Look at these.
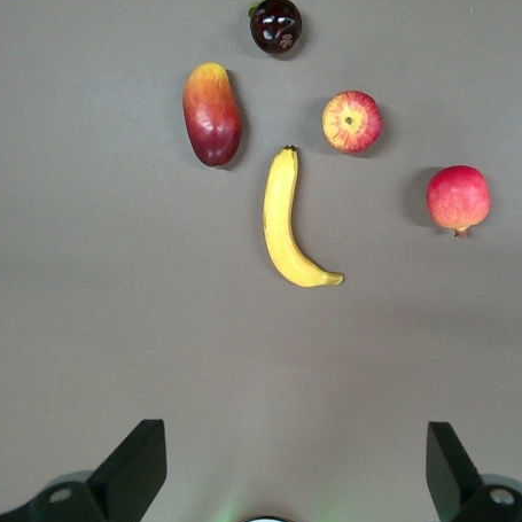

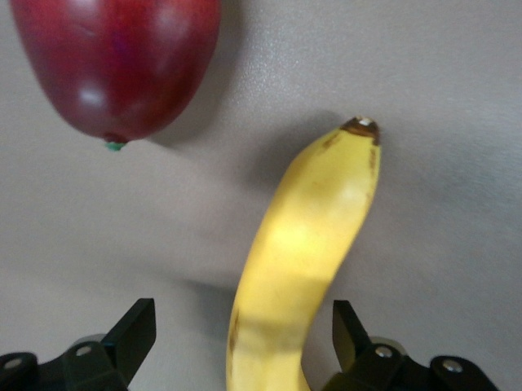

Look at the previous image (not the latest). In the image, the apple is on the right.
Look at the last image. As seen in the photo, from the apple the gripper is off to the right.
